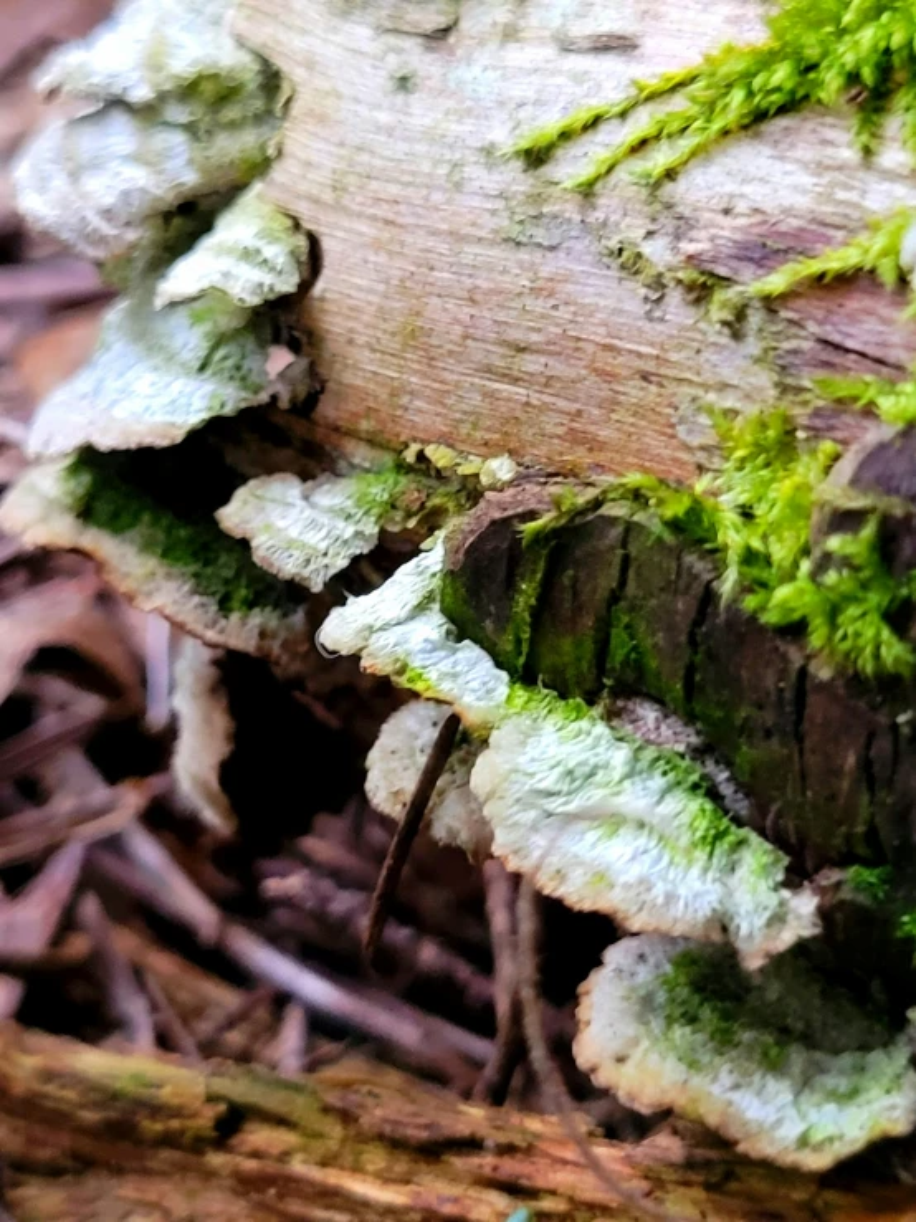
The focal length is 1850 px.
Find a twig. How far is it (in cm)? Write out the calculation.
Position in the image: (280, 966)
Edge pixels: (95, 850), (485, 1062)
Size in the image = sqrt((485 - 95)^2 + (1062 - 850)^2) = 444 px
Physical size: about 5.9 cm
Distance = focal length * physical size / size in the image = 1850 * 5.9 / 444 = 24.6 cm
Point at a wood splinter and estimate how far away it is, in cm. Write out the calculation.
Position in the image: (405, 835)
Edge pixels: (366, 961), (455, 713)
Size in the image = sqrt((455 - 366)^2 + (961 - 713)^2) = 263 px
Physical size: about 3.0 cm
Distance = focal length * physical size / size in the image = 1850 * 3.0 / 263 = 21.1 cm
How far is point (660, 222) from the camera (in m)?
0.182
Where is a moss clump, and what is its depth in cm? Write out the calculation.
Position in the image: (171, 534)
Edge pixels: (68, 465), (290, 611)
Size in the image = sqrt((290 - 68)^2 + (611 - 465)^2) = 266 px
Physical size: about 3.3 cm
Distance = focal length * physical size / size in the image = 1850 * 3.3 / 266 = 23.0 cm
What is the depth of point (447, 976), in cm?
24.5
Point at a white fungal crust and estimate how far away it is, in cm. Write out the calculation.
Position in the image: (582, 789)
Edge pixels: (344, 606), (786, 948)
Size in the image = sqrt((786 - 344)^2 + (948 - 606)^2) = 559 px
Physical size: about 5.1 cm
Distance = focal length * physical size / size in the image = 1850 * 5.1 / 559 = 16.9 cm
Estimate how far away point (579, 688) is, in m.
0.183
